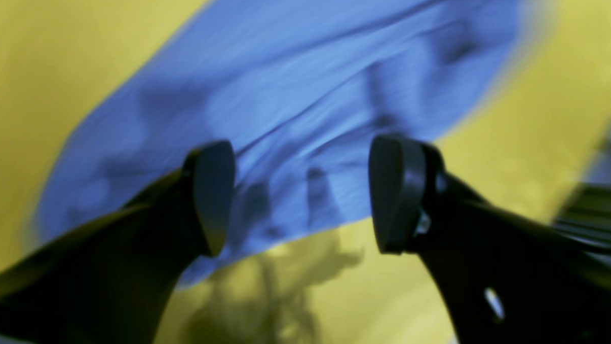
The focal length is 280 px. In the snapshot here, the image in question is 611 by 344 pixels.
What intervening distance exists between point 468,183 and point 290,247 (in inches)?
7.54

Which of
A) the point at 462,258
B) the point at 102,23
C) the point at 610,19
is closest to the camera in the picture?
the point at 462,258

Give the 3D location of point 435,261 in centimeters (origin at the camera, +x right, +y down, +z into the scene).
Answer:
(3.9, 2.7, 8.3)

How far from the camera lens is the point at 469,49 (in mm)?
249

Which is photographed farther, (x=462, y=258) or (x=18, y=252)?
(x=18, y=252)

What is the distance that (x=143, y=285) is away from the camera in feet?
0.227

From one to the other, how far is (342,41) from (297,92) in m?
0.058

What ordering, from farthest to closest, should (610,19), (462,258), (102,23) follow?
1. (610,19)
2. (102,23)
3. (462,258)

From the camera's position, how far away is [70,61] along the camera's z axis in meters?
0.213

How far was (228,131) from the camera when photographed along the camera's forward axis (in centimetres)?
22.9

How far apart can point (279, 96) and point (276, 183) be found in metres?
0.073

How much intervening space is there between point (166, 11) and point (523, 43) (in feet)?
1.111

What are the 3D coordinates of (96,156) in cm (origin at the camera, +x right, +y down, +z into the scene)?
(-16.8, -1.2, 22.1)

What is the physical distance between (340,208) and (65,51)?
0.836 feet

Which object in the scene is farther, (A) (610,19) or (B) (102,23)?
(A) (610,19)

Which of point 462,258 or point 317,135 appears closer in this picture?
point 462,258

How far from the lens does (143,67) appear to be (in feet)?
0.719

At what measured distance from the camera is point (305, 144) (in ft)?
0.789

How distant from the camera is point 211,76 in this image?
225 millimetres

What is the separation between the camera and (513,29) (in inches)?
10.00

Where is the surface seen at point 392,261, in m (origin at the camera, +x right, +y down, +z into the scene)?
(0.085, 0.086, 0.266)

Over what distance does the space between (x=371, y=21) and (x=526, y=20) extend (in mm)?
175

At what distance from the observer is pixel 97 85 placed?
217mm
